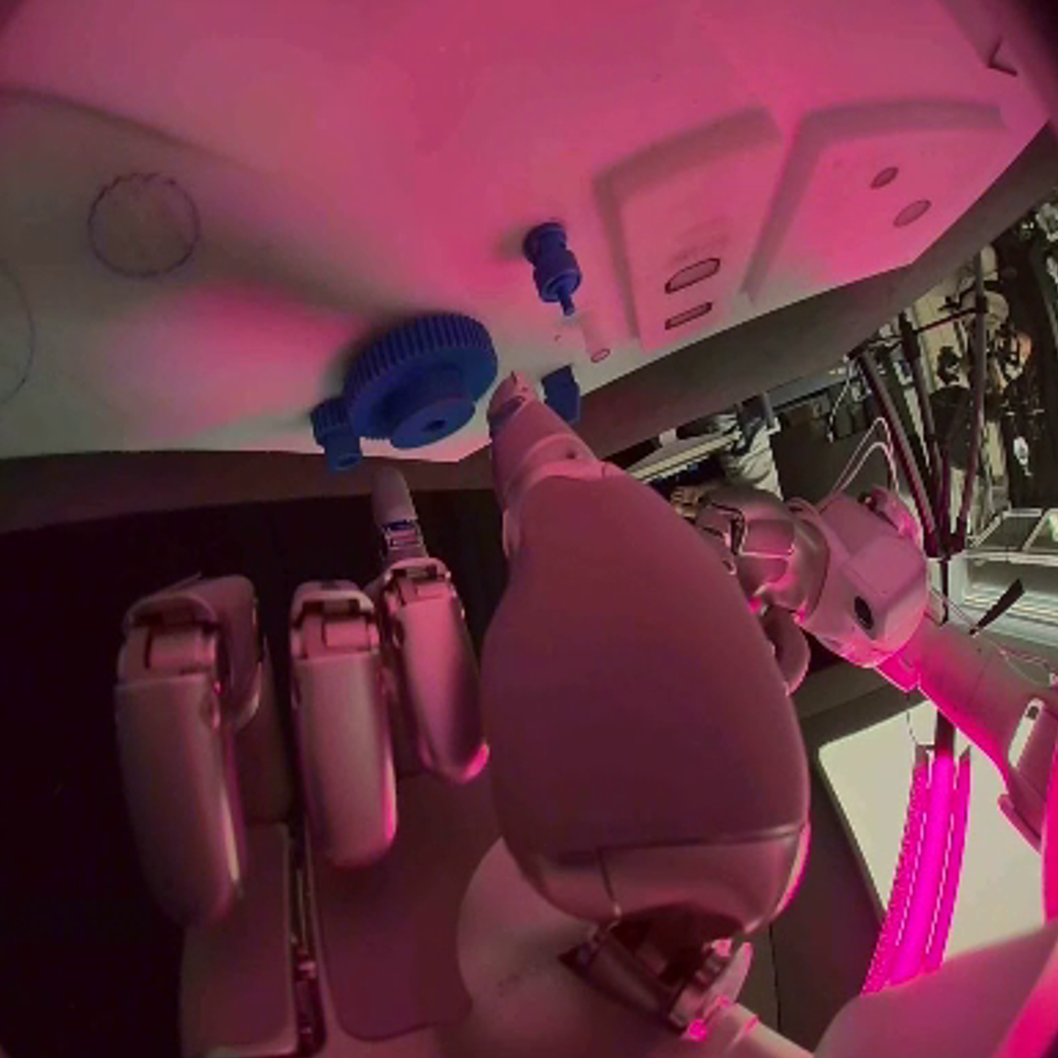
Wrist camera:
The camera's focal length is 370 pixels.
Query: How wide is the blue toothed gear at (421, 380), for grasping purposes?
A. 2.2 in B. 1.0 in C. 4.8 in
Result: A.
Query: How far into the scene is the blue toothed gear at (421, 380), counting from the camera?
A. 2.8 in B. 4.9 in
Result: B.
